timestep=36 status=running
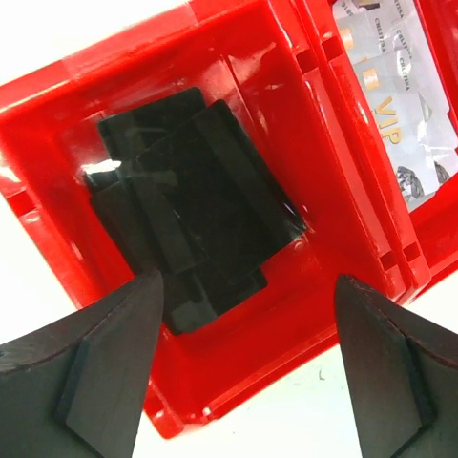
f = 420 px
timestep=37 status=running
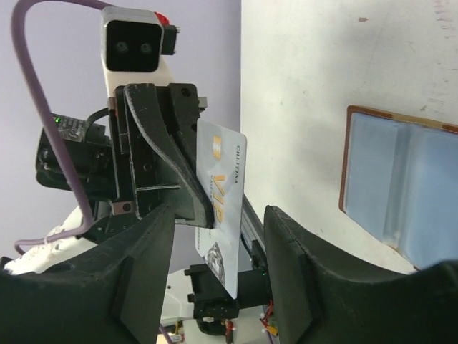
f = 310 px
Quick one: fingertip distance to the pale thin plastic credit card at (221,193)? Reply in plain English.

Distance from the fingertips to the pale thin plastic credit card at (221,193): 1.4 cm.

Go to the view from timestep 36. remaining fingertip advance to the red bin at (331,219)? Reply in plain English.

The remaining forward travel before the fingers are even with the red bin at (331,219) is 4.9 cm.

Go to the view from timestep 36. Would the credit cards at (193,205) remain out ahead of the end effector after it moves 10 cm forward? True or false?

False.

